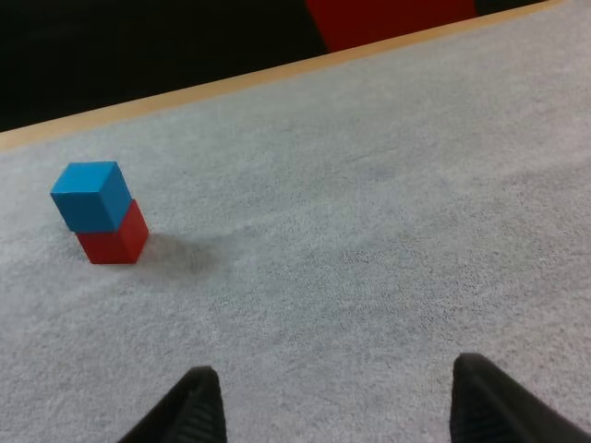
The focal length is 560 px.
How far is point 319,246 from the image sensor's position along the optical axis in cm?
46.1

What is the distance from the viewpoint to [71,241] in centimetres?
49.6

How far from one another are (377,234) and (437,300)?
0.271ft

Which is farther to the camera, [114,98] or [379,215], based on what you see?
[114,98]

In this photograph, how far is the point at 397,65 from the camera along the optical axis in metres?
0.68

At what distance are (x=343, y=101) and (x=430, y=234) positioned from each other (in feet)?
0.77

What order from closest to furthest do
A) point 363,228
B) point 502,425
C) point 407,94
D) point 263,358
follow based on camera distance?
point 502,425 < point 263,358 < point 363,228 < point 407,94

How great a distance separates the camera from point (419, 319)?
0.40 m

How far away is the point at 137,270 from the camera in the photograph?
0.46 metres

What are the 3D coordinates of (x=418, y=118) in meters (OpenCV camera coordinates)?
(0.117, -0.119, 0.591)

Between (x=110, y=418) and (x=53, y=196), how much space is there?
0.17 m

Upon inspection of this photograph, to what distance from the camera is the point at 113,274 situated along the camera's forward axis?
459 millimetres

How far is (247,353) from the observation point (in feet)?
1.27

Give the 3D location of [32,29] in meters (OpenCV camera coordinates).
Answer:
(-0.414, -0.305, 0.855)

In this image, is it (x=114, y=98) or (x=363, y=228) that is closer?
(x=363, y=228)

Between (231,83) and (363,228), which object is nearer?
(363,228)

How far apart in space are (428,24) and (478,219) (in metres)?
0.72

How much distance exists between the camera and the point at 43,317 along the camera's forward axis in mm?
431

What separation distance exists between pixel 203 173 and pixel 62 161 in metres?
0.16

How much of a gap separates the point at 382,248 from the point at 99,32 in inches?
26.13

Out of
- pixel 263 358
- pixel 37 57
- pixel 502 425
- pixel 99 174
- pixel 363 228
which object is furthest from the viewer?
pixel 37 57

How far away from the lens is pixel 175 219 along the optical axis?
0.51m

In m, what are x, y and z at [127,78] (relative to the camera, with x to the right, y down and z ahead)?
(-0.297, -0.253, 0.939)
